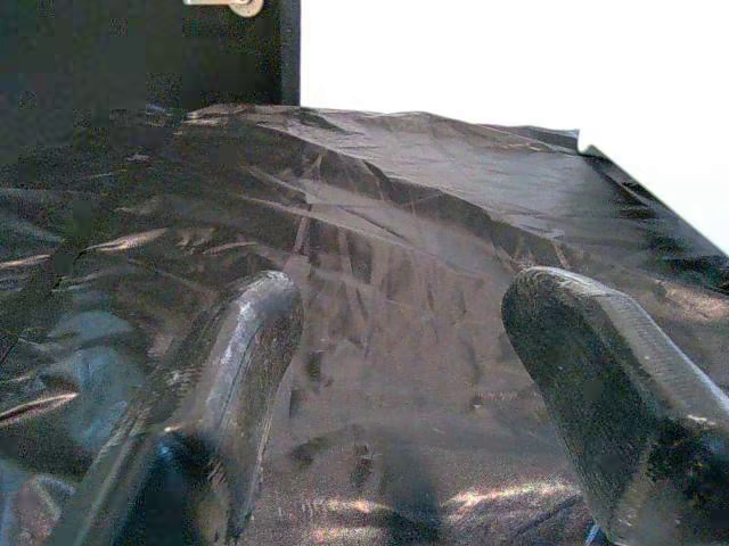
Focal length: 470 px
(1) As seen in the photo, which lies farther from the camera: the surface at [589, 438] or the surface at [60, 361]?
Solution: The surface at [60, 361]
(2) As seen in the photo, which lies farther from the camera: the surface at [537, 322] or the surface at [371, 506]?
Solution: The surface at [371, 506]
(3) As seen in the photo, which lies farther from the camera: the surface at [440, 44] or the surface at [396, 240]?
Solution: The surface at [440, 44]
(4) Camera distance of the surface at [371, 402]?
Solution: 0.198 meters
(5) How far apart are the surface at [371, 402] and the surface at [537, 322] in real space, point to point?
Solution: 0.122 meters
